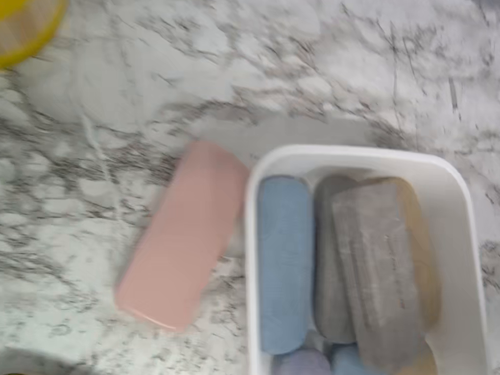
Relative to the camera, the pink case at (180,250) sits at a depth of 29.8 centimeters.
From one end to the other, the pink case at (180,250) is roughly 15.6 centimeters.
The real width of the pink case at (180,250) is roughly 6.7 centimeters.
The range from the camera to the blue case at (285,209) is 31.5 centimeters.
